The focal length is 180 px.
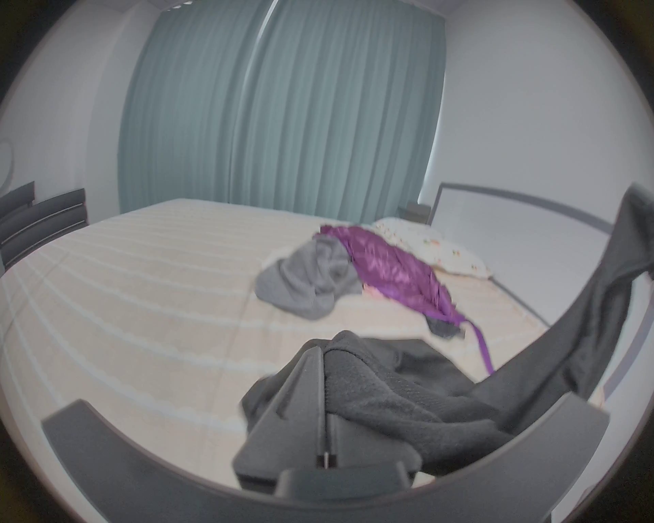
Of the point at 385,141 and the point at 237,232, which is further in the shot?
the point at 385,141

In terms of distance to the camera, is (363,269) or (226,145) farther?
(226,145)

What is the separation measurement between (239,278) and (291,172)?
1.254 meters

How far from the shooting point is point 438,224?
1.125 meters

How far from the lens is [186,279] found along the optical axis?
320mm

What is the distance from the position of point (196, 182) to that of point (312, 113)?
1.176 meters

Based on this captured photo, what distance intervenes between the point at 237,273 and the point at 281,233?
1.196ft

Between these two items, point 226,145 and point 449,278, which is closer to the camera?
point 449,278

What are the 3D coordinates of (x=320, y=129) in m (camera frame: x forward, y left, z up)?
(1.210, 0.048, 1.060)

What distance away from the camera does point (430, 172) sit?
130.4cm

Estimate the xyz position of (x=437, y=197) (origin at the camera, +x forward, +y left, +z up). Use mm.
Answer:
(1167, -847, 487)

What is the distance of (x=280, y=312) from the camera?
307 millimetres

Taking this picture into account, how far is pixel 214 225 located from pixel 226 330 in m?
0.582

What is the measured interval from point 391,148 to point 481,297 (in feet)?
4.475

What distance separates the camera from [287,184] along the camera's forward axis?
4.564 ft

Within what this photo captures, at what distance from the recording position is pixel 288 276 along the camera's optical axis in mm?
317

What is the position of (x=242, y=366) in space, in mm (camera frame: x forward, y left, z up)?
(198, 111, -139)

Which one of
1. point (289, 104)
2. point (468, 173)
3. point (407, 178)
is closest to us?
point (468, 173)

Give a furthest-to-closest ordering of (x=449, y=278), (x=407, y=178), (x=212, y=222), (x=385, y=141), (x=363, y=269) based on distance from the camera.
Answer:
(x=407, y=178)
(x=385, y=141)
(x=212, y=222)
(x=449, y=278)
(x=363, y=269)

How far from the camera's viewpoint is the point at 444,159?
111.9 cm

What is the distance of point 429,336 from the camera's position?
1.037 ft

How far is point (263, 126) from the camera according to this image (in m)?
1.172

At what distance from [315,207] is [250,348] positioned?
139.1cm
